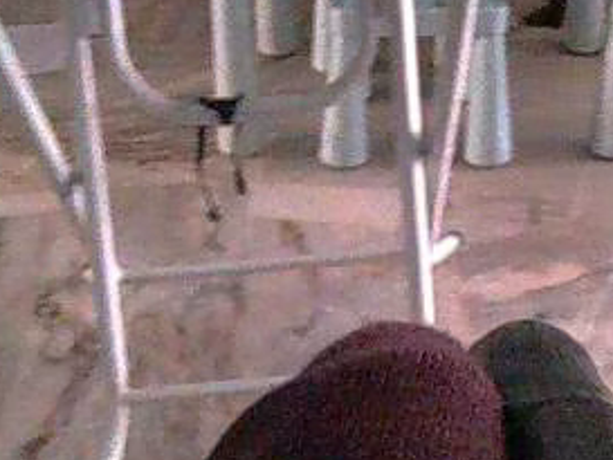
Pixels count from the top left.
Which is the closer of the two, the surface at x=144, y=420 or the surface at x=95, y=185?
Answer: surface at x=95, y=185
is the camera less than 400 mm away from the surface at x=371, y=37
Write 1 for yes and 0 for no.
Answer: 0
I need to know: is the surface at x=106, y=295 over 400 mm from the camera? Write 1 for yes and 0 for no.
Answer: 1
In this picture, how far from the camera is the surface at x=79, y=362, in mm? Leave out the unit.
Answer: 1258
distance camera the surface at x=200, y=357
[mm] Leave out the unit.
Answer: 1244
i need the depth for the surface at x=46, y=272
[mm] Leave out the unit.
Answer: 1431
